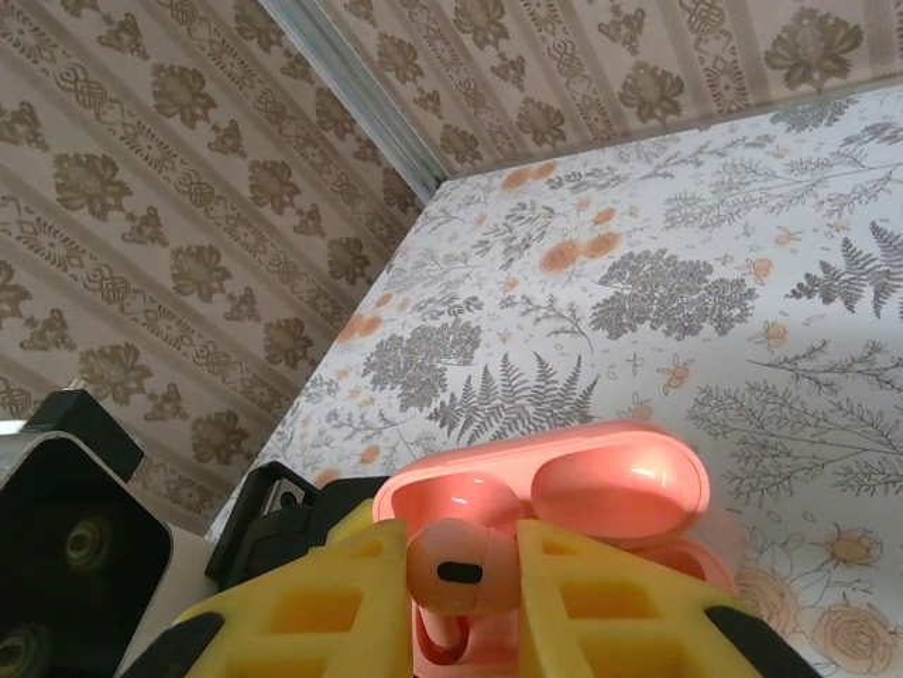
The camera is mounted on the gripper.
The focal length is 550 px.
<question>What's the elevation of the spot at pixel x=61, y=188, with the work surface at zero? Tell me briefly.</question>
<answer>It's 30.3 cm up.</answer>
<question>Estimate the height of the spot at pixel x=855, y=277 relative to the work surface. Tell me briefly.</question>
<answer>It's 0.0 cm up.</answer>
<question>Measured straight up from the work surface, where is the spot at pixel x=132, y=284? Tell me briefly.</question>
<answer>It's 19.9 cm up.</answer>
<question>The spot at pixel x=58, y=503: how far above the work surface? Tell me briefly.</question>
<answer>Its height is 27.4 cm.</answer>
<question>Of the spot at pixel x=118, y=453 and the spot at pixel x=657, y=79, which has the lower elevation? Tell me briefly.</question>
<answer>The spot at pixel x=657, y=79 is lower.</answer>
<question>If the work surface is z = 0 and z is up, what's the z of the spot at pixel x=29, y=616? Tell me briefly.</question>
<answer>Its height is 26.8 cm.</answer>
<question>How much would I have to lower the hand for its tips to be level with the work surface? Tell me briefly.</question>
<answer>The drop is 23.0 cm.</answer>
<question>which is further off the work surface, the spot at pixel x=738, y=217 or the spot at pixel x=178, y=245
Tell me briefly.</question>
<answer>The spot at pixel x=178, y=245 is higher.</answer>
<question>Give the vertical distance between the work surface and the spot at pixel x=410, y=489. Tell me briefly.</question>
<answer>Its height is 23.3 cm.</answer>
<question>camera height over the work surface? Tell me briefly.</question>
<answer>It's 30.5 cm up.</answer>
